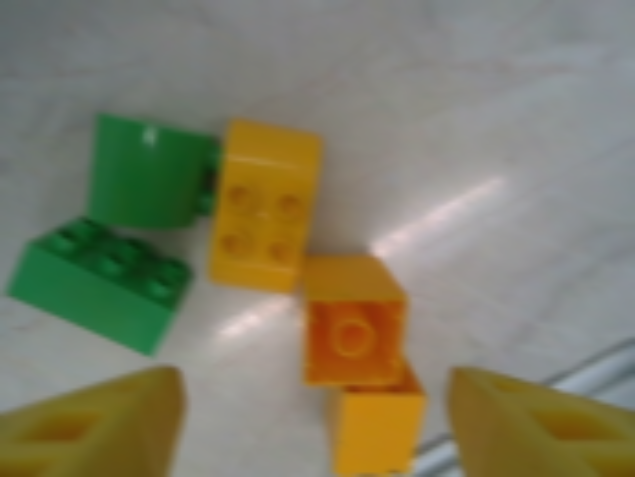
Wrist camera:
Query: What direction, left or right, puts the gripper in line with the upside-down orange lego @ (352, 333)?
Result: right
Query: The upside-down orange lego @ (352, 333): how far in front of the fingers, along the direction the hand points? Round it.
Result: about 4 centimeters
